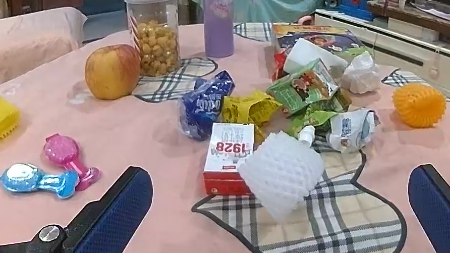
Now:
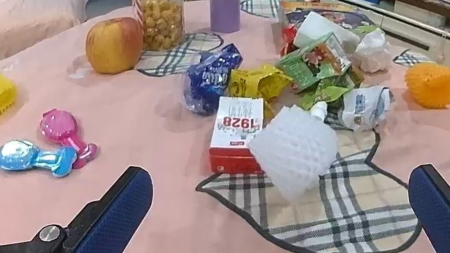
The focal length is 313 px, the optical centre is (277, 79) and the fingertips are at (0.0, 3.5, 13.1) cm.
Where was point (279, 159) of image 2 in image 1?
[267, 182]
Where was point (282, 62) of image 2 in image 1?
[272, 87]
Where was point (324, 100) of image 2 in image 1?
[312, 124]
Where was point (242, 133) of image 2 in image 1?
[234, 157]
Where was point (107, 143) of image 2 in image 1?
[108, 167]
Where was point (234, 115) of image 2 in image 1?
[226, 141]
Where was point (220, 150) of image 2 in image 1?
[213, 174]
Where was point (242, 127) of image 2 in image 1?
[234, 151]
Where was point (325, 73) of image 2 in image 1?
[313, 98]
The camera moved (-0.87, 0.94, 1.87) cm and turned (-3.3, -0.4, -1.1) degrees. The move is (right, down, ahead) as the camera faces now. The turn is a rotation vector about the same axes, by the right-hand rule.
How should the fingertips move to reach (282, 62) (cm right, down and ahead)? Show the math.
In image 1: (272, 87)
Lens distortion: small
Without the rotation = (272, 87) rotated by (3.3, 0.4, 1.1) degrees = (274, 69)
Disparity in x = 274 - 282 = -8 px, too small to triangulate
Depth ≈ 39.3 cm
Right of the camera = (x - centre x) · depth / focal length = (282 - 277) · 39.3 / 313 = 0.6 cm
Down from the camera = (y - centre y) · depth / focal length = (62 - 79) · 39.3 / 313 = -2.1 cm
Offset = (right, down, depth) - fingertips = (0.6, -2.1, 39.3) - (0.0, 3.5, 13.1) = (0.6, -5.6, 26.2) cm
If I closed now, would that point be between the fingertips? no
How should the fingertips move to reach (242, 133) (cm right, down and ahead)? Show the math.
In image 1: (234, 157)
Lens distortion: small
Without the rotation = (234, 157) rotated by (3.3, 0.4, 1.1) degrees = (235, 137)
Disparity in x = 235 - 242 = -7 px, too small to triangulate
Depth ≈ 27.6 cm
Right of the camera = (x - centre x) · depth / focal length = (242 - 277) · 27.6 / 313 = -3.1 cm
Down from the camera = (y - centre y) · depth / focal length = (133 - 79) · 27.6 / 313 = 4.8 cm
Offset = (right, down, depth) - fingertips = (-3.1, 4.8, 27.6) - (0.0, 3.5, 13.1) = (-3.1, 1.3, 14.5) cm
If I closed now, would that point be between the fingertips? no
